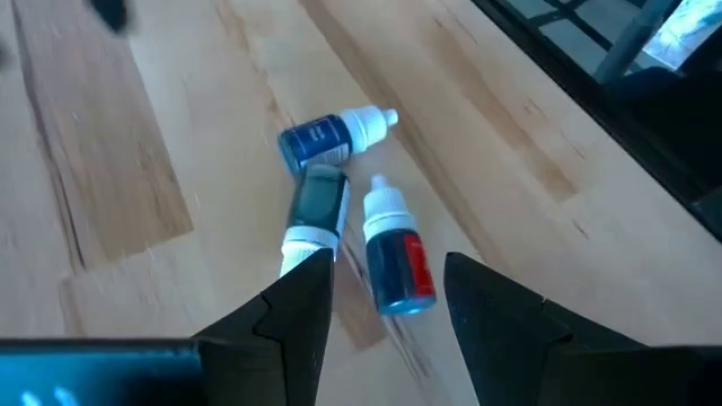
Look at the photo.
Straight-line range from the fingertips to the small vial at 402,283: 0.5 centimetres.
